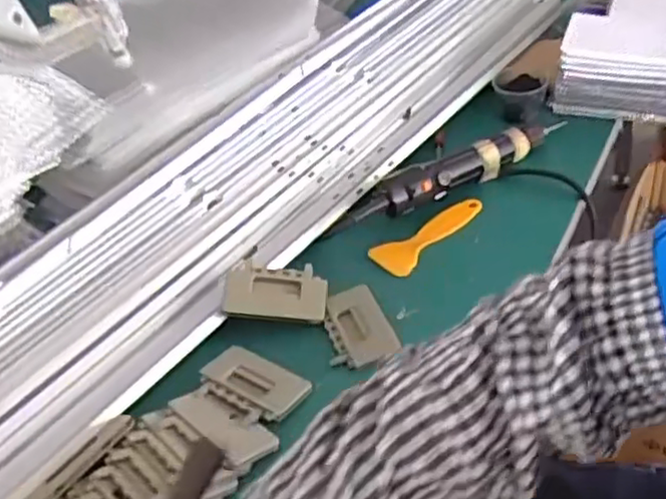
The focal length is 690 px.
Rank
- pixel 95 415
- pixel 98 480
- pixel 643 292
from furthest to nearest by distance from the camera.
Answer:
pixel 95 415
pixel 98 480
pixel 643 292

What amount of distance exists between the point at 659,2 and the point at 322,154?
1.348 ft

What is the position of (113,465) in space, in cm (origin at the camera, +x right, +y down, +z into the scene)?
(-15.2, 15.2, 51.3)

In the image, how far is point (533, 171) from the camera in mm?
703

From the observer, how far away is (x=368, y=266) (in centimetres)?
66.1

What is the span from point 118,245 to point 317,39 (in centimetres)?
34.6

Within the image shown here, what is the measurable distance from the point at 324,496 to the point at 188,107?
1.592 ft

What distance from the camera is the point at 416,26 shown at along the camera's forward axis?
2.733ft

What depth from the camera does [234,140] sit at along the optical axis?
0.715 m

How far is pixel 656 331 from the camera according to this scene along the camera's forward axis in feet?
0.995

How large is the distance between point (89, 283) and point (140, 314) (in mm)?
49

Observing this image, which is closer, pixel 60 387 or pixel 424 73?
pixel 60 387

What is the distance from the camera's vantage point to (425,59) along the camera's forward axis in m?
0.812

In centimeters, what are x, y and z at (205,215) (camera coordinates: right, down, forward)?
(-11.9, -3.2, 67.5)

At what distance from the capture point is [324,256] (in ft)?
2.129

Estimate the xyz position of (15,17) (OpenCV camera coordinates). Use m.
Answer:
(-0.140, -0.104, 0.328)

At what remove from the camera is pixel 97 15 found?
1.251 feet

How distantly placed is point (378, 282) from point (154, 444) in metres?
0.234

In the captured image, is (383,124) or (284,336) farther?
(383,124)

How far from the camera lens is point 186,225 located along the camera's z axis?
668 millimetres

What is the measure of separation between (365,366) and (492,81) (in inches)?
15.60

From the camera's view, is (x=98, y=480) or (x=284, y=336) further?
(x=284, y=336)

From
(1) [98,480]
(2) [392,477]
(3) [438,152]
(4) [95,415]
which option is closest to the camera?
(2) [392,477]
